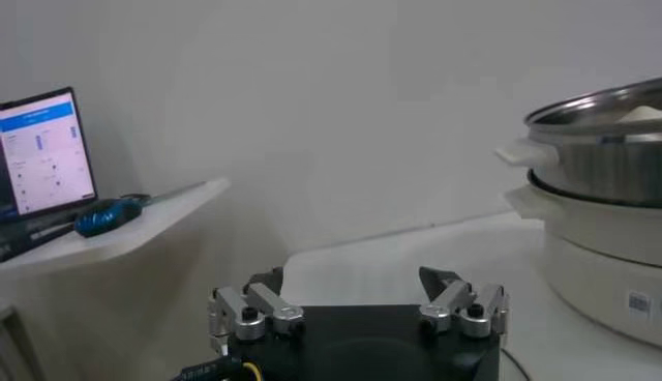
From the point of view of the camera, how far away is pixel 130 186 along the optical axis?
2.543ft

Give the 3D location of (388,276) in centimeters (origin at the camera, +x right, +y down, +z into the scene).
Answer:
(9.0, 13.8, 56.6)

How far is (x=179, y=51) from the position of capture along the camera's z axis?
2.245ft

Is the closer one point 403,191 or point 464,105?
point 464,105

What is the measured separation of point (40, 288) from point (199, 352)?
0.454m

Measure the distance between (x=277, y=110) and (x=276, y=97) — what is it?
2.5 centimetres

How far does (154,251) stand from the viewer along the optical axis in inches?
32.25

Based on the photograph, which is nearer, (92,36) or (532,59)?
(532,59)

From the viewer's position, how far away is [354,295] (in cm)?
53.8

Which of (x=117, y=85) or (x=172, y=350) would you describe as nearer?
(x=117, y=85)

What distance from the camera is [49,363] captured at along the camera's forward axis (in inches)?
37.72

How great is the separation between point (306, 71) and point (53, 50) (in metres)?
0.545

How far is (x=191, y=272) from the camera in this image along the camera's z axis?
824 mm

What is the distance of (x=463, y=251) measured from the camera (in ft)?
1.933

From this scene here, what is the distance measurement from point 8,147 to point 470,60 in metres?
0.909

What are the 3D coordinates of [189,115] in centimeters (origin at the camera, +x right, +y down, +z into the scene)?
(-30.6, -16.6, 71.8)

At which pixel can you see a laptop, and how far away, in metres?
(40, 155), 0.659 metres

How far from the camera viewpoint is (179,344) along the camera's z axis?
2.910 feet
